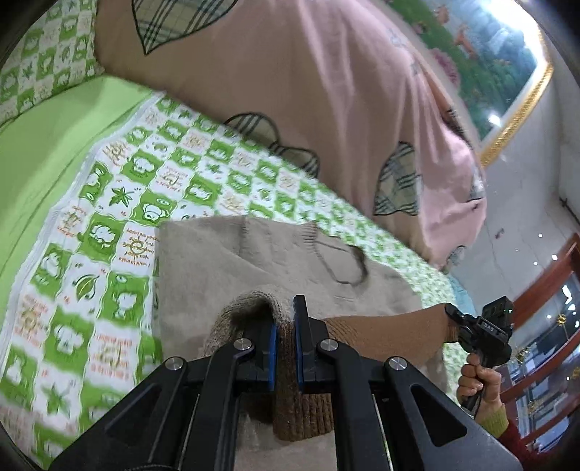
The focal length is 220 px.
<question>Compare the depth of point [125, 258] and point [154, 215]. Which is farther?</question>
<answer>point [154, 215]</answer>
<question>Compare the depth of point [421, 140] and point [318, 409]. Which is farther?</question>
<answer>point [421, 140]</answer>
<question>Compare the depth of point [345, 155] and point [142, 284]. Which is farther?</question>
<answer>point [345, 155]</answer>
